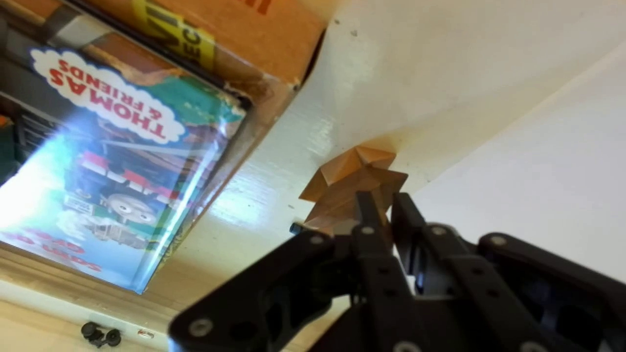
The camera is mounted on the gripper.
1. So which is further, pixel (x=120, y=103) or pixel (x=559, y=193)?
pixel (x=559, y=193)
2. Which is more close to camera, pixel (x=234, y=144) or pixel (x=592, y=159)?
pixel (x=234, y=144)
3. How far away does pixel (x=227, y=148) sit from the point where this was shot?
15 centimetres
